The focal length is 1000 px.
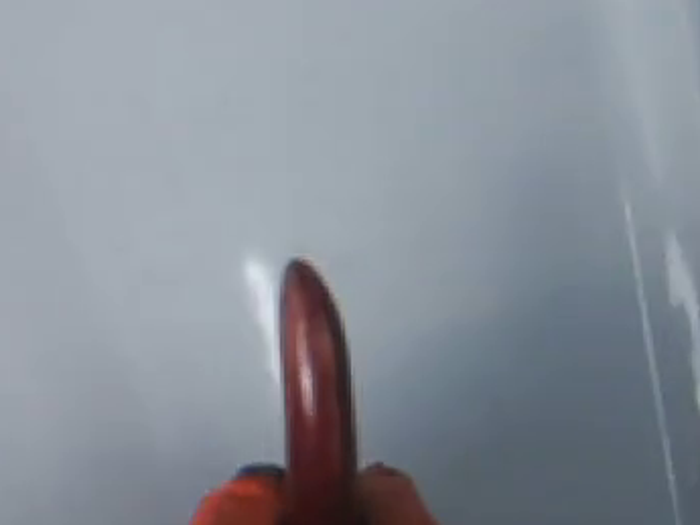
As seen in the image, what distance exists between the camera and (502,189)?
0.175 m

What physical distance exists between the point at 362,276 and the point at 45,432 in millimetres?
55

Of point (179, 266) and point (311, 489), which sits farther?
point (179, 266)

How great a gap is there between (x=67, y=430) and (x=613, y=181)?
0.104 m

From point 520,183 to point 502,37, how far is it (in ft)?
0.087

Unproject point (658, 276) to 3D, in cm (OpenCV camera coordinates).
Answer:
(5.5, 0.3, 18.1)

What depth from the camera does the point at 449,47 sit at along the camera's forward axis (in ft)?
0.578

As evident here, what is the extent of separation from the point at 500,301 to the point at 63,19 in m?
0.085

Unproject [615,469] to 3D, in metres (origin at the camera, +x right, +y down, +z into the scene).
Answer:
(0.045, 0.035, 0.173)

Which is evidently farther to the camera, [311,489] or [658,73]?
[658,73]

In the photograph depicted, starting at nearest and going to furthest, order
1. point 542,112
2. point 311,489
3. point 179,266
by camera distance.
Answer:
point 311,489 < point 179,266 < point 542,112

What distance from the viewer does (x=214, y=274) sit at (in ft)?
0.513

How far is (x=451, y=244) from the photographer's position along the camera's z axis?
0.558ft

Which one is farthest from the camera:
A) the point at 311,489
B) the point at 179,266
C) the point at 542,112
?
the point at 542,112

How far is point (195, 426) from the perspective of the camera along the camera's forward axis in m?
0.152

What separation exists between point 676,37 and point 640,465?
77mm

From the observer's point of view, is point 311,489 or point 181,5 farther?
point 181,5

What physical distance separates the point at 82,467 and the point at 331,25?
8.3 cm

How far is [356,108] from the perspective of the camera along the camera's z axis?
0.554 feet

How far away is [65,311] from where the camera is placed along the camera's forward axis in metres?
0.149

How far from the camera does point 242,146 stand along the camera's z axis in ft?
0.530

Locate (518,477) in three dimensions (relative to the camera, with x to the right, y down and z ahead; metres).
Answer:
(0.028, 0.036, 0.167)

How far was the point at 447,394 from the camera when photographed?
165 mm
